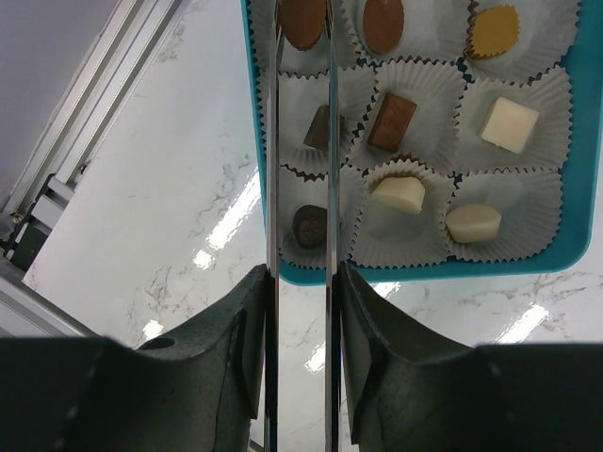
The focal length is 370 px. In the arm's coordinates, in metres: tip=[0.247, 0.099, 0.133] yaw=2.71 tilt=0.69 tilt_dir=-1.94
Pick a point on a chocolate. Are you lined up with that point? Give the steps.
Chocolate: at (397, 112)
Going straight down, the gripper lands at: (313, 226)
Error right in the image ≈ 0.053 m
Error up in the image ≈ 0.074 m
Image right, in the arm's axes = (cos(yaw), sin(yaw)) = (cos(2.71), sin(2.71)) = (-0.908, 0.418)
Image up, in the arm's axes = (-sin(yaw), cos(yaw)) = (-0.418, -0.908)
Move = error right * image right + error up * image up = 0.053 * (-0.908, 0.418) + 0.074 * (-0.418, -0.908) = (-0.079, -0.045) m
Target = tip + move = (0.247, 0.099) + (-0.079, -0.045) = (0.168, 0.054) m
Distance to move = sqrt((-0.079)^2 + (-0.045)^2) = 0.091 m
Lined up (within 0.02 m)? 0.091 >= 0.02, so no
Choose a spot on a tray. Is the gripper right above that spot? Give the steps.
Tray: at (582, 63)
Going straight down, the gripper lands at: (313, 226)
Error right in the image ≈ 0.150 m
Error up in the image ≈ 0.097 m
Image right, in the arm's axes = (cos(yaw), sin(yaw)) = (cos(2.71), sin(2.71)) = (-0.908, 0.418)
Image up, in the arm's axes = (-sin(yaw), cos(yaw)) = (-0.418, -0.908)
Move = error right * image right + error up * image up = 0.150 * (-0.908, 0.418) + 0.097 * (-0.418, -0.908) = (-0.177, -0.025) m
Target = tip + move = (0.247, 0.099) + (-0.177, -0.025) = (0.070, 0.074) m
Distance to move = sqrt((-0.177)^2 + (-0.025)^2) = 0.179 m
Lined up (within 0.02 m)? 0.179 >= 0.02, so no
